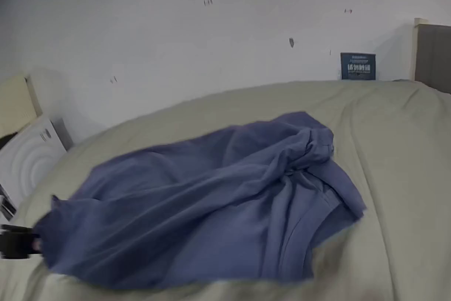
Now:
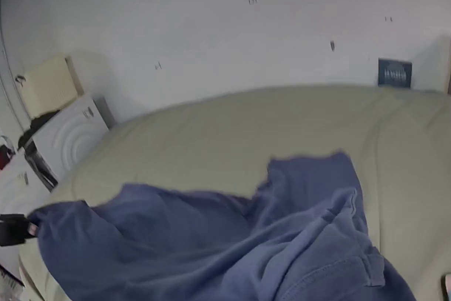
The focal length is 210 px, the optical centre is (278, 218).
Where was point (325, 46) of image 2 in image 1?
[284, 45]
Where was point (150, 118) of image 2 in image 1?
[103, 135]
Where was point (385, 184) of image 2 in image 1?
[372, 168]
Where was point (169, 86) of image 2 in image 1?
[124, 101]
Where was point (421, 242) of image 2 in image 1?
[435, 234]
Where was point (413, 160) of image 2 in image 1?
[398, 140]
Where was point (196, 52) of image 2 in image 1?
[149, 62]
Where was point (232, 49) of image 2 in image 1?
[187, 55]
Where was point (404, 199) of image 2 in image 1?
[400, 183]
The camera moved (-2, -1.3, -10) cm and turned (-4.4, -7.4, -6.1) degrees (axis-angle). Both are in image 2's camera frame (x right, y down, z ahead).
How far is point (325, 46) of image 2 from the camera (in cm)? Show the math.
Same point in image 1: (284, 45)
Lens distortion: too large to triangulate
Estimated depth ~ 75.3 cm
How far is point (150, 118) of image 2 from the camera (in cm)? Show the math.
Same point in image 1: (103, 135)
Lens distortion: too large to triangulate
Estimated depth ~ 93.7 cm
